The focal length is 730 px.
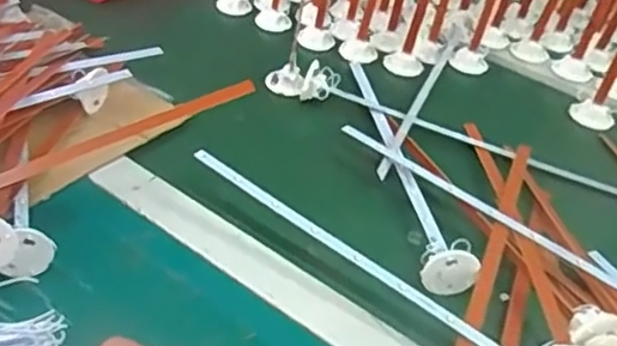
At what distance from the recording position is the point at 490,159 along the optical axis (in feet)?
2.151

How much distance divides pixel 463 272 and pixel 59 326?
27.0cm

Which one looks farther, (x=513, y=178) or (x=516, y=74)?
(x=516, y=74)

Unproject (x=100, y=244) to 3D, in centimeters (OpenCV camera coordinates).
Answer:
(-14.6, 5.1, 50.2)

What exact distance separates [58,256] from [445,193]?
0.974ft

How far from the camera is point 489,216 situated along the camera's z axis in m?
0.575

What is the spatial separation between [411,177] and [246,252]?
15.7 centimetres

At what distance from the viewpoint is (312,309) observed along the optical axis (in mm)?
491

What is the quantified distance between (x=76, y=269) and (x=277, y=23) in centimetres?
40.5

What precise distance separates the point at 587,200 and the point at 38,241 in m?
0.463

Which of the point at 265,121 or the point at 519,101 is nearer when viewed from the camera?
the point at 265,121

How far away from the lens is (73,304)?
0.458m

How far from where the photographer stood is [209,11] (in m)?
0.816

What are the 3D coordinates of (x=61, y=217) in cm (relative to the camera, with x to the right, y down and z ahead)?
(-17.9, 3.3, 51.7)

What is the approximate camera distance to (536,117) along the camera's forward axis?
0.750 metres

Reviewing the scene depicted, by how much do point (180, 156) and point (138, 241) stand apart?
0.113 meters

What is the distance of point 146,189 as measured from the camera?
1.804 feet

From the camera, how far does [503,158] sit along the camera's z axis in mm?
660

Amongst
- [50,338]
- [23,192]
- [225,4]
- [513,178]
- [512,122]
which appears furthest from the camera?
[225,4]

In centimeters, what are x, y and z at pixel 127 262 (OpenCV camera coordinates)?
(-12.4, 6.2, 49.4)

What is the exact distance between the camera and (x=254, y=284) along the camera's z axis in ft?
1.629

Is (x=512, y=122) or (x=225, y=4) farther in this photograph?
(x=225, y=4)

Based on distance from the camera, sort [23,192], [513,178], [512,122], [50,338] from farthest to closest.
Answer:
[512,122], [513,178], [23,192], [50,338]
